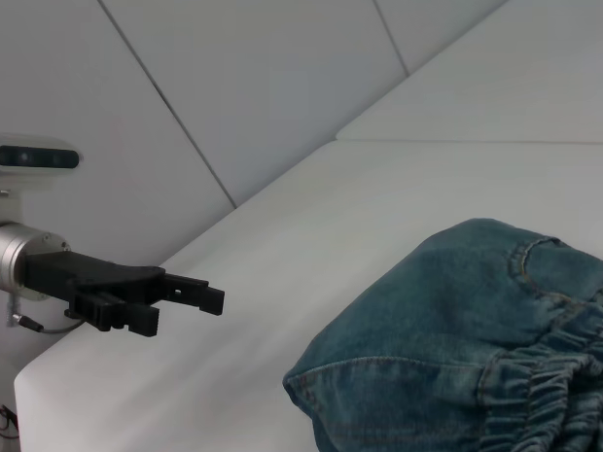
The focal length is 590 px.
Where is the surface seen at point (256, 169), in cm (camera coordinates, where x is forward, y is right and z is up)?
(90.4, -6.9, 8.7)

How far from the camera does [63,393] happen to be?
0.67 metres

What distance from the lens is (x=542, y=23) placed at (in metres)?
0.88

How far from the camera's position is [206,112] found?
846mm

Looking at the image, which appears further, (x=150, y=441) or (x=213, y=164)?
(x=213, y=164)

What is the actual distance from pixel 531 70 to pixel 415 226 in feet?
1.06

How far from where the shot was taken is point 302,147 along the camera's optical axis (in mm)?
934

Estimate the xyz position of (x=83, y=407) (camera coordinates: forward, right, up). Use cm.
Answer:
(61.4, -22.5, -18.8)

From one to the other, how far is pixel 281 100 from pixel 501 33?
371 millimetres

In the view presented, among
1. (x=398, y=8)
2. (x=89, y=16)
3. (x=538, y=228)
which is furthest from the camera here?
(x=398, y=8)

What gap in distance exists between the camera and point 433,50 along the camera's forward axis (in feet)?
3.33

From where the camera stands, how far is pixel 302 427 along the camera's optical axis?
41.5 centimetres

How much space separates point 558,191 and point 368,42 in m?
0.54

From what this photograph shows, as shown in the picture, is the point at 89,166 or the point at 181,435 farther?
the point at 89,166

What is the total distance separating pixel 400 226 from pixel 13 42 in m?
0.52

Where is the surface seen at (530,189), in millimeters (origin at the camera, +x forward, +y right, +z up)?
(521, 202, 33)

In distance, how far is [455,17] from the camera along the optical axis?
1.02m

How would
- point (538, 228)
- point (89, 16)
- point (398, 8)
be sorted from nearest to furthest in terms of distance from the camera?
1. point (538, 228)
2. point (89, 16)
3. point (398, 8)

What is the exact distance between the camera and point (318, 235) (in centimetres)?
66.7

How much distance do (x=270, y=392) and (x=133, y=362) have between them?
0.23 meters

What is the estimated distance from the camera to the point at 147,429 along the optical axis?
519mm

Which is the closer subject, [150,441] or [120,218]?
[150,441]

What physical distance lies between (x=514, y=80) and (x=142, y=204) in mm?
524
